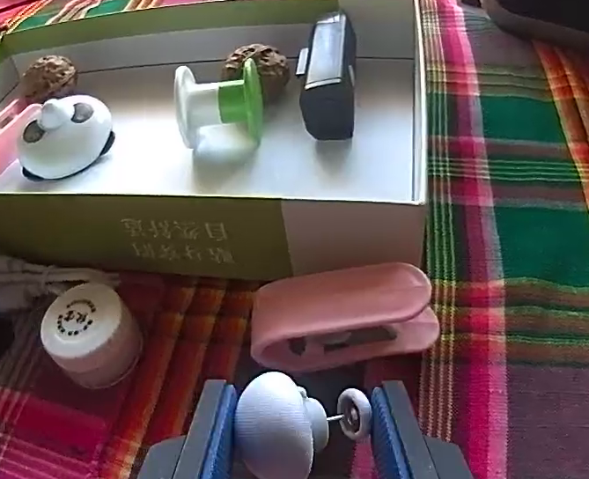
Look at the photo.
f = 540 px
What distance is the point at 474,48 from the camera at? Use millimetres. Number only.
265
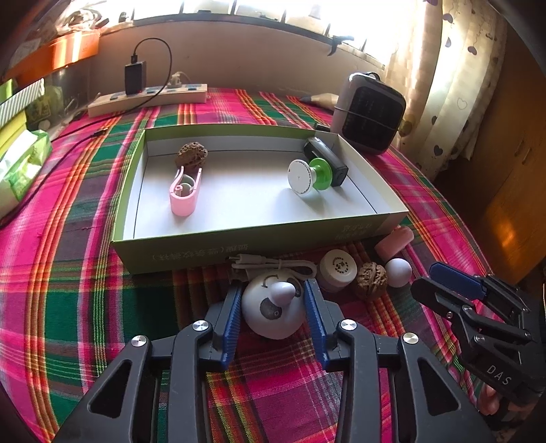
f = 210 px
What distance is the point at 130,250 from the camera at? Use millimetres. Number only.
95
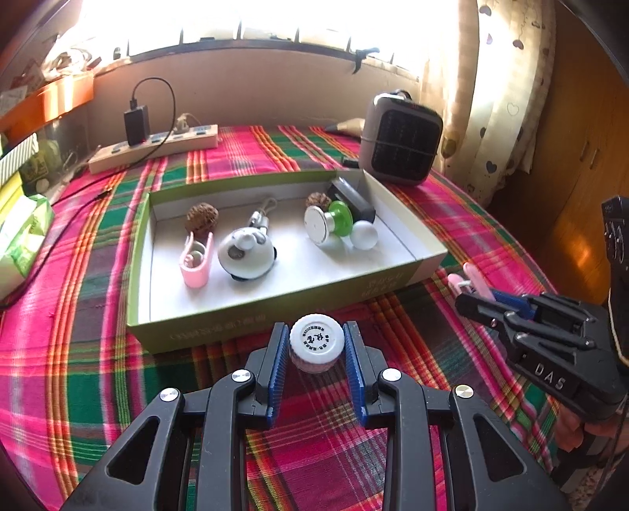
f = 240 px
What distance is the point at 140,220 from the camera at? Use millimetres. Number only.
153
